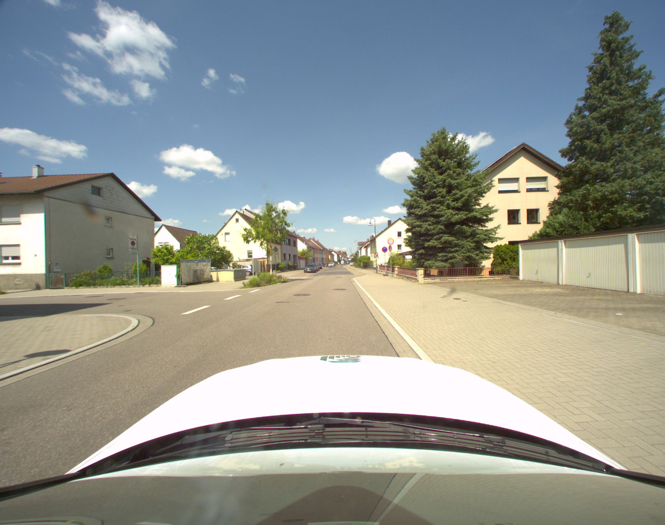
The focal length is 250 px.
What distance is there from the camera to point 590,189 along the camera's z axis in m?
14.4

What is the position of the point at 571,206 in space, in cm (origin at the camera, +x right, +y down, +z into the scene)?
(1470, -337, 1562)

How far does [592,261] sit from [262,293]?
49.9 ft

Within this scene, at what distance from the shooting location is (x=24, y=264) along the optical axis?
737 inches

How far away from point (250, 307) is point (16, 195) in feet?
75.5

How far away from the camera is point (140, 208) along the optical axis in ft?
88.8

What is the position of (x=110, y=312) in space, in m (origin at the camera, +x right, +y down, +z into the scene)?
(-8.42, 1.87, 9.23)

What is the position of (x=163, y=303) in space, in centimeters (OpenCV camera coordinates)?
(-755, 183, 1083)

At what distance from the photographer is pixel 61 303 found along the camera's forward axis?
38.6 feet

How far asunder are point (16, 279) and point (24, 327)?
64.6ft

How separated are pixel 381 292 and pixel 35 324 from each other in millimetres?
12152

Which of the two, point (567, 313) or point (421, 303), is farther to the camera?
point (421, 303)

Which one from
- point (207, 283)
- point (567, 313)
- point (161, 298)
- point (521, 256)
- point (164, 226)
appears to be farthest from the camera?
point (164, 226)

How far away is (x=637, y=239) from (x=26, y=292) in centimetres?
3433

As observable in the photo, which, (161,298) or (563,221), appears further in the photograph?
(563,221)

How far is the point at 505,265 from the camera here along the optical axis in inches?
765

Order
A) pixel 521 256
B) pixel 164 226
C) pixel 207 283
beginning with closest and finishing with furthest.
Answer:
pixel 521 256 → pixel 207 283 → pixel 164 226

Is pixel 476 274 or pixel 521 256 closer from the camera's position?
pixel 521 256

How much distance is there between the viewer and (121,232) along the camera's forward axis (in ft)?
81.4

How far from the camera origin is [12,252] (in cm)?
1889

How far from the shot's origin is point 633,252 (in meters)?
9.07

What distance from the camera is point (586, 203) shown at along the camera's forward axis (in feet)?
48.5

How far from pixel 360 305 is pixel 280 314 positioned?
292 cm
